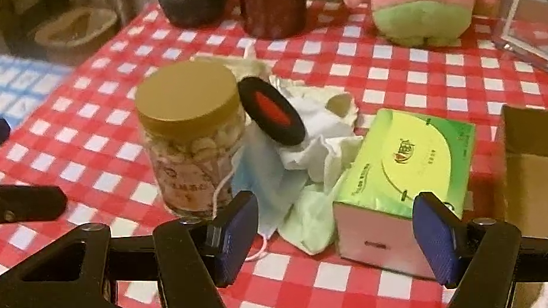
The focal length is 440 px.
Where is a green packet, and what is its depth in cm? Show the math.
Location: (410, 154)
Edges: (358, 155), (468, 176)
Span in pixels = sqrt((468 - 358)^2 + (176 - 155)^2) = 112 px
Actual span: about 9.5 cm
Distance from the camera = focal length * actual span / span in pixels = 440 * 9.5 / 112 = 37.3 cm
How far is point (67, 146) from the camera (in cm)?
49.6
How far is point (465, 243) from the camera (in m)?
0.10
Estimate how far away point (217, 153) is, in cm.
36.9
